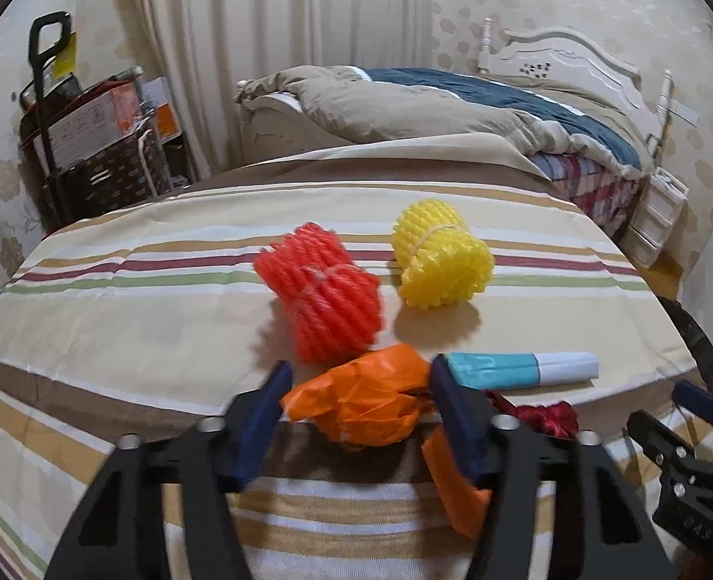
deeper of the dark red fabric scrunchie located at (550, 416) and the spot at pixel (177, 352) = the spot at pixel (177, 352)
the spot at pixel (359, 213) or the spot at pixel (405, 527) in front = the spot at pixel (405, 527)
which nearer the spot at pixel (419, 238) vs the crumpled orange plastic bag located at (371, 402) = the crumpled orange plastic bag located at (371, 402)
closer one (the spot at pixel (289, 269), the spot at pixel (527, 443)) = the spot at pixel (527, 443)
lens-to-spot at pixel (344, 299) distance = 0.129 m
